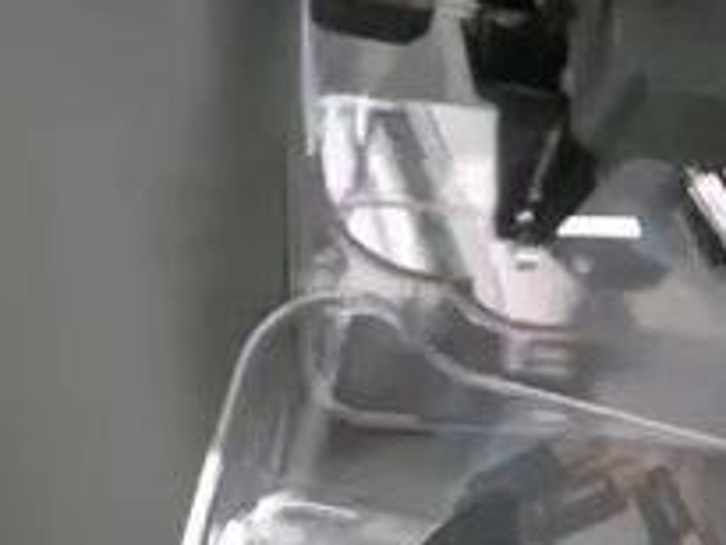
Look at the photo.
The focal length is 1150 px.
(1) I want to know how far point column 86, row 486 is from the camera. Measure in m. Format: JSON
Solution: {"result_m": 0.370}
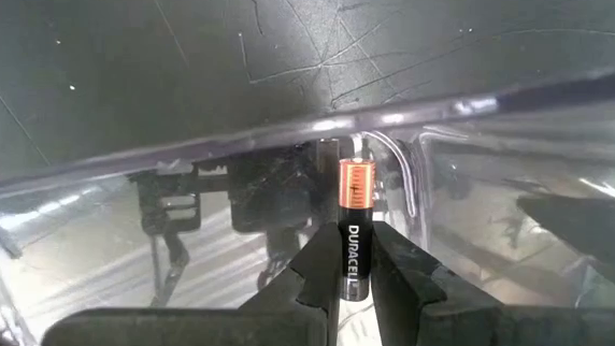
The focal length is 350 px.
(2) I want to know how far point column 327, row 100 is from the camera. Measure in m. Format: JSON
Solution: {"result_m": 0.121}
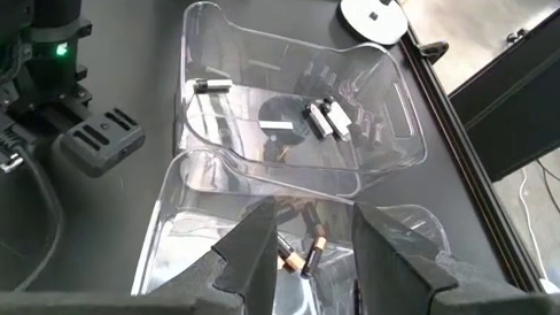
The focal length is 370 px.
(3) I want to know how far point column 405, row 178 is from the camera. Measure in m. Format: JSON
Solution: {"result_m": 0.507}
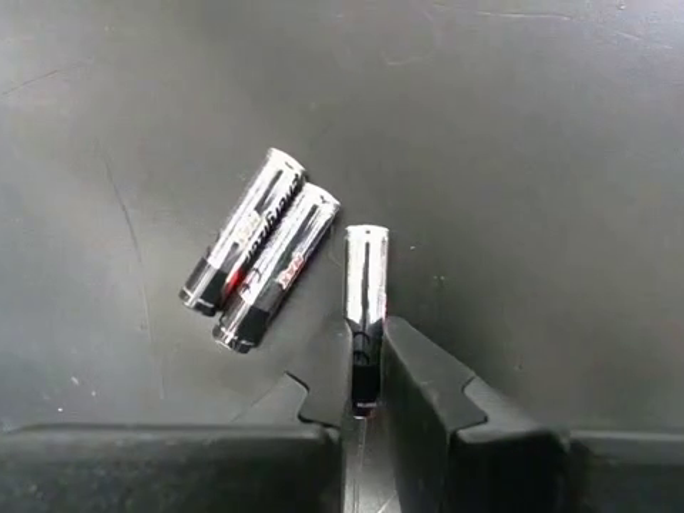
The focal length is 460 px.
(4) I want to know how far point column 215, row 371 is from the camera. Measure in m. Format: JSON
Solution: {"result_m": 0.112}
